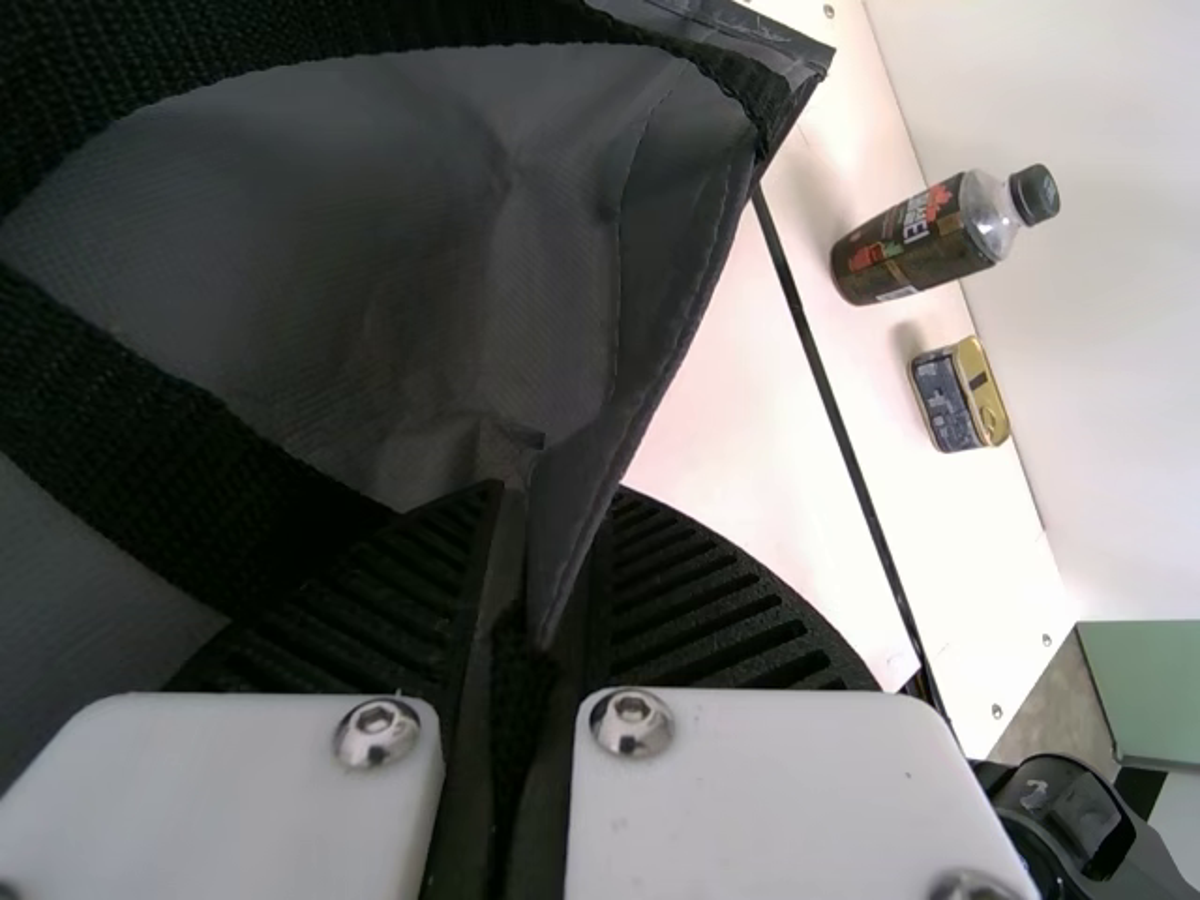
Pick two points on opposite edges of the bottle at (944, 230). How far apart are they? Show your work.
Actual size ≈ 7.1 cm
Edges: (925, 192), (966, 274)
Size in pixels = √((966 - 925)² + (274 - 192)²) = 92 px
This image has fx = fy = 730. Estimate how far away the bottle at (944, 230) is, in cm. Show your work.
Distance = focal length × actual size / size in pixels = 730 × 7.1 / 92 = 56.3 cm
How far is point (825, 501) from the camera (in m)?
0.544
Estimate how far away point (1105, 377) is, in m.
0.705
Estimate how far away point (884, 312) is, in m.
0.654
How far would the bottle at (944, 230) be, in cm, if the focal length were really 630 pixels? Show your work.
Distance = focal length × actual size / size in pixels = 630 × 7.1 / 92 = 48.6 cm
